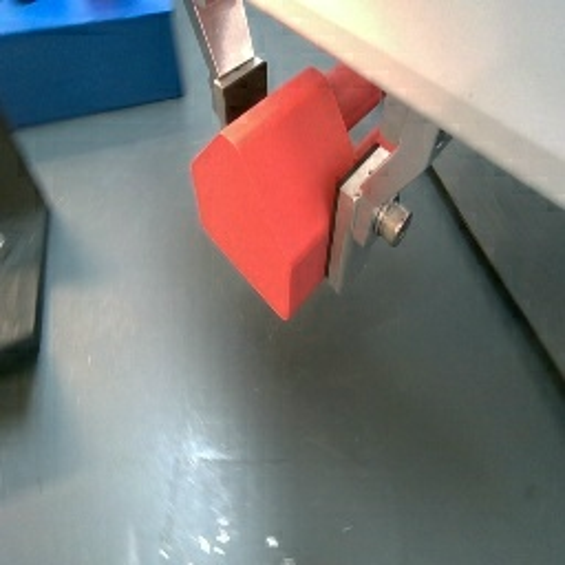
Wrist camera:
How far away from the viewer does the spot at (x=314, y=385) sit? A rough figure will do.
17 cm

Can you tell me whether the spot at (x=446, y=270) or the spot at (x=484, y=438) is closer to the camera?
the spot at (x=484, y=438)

distance camera the spot at (x=475, y=528)
A rough figure will do.
14 cm

Next: depth of the spot at (x=310, y=71) minus depth of the spot at (x=484, y=151). A rough figure will do.
6 cm

In three-dimensional space, how far apart are the spot at (x=475, y=528) and the spot at (x=310, y=71)? A rough figure will do.
15 cm

What's the depth to the spot at (x=265, y=352)? A rough figure will do.
18 cm

What is the true 3D distance from the spot at (x=484, y=438) to the spot at (x=446, y=270)? A rough figure will do.
7 cm

